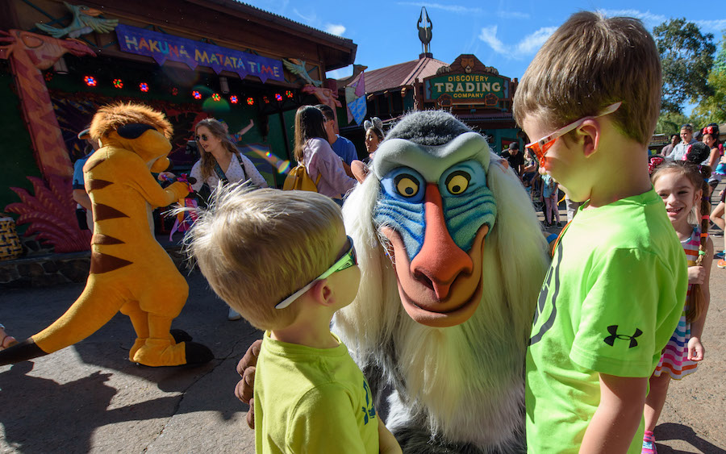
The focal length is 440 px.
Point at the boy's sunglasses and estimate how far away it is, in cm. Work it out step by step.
Location: (563, 131)
Edges: (531, 151), (621, 101)
Apparent span = √((621 - 531)² + (151 - 101)²) = 103 px
Actual span ≈ 13.0 cm
Distance = focal length × actual span / apparent span = 440 × 13.0 / 103 = 55.5 cm
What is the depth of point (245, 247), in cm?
53.2
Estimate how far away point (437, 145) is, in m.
0.734
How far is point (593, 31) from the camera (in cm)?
52.2
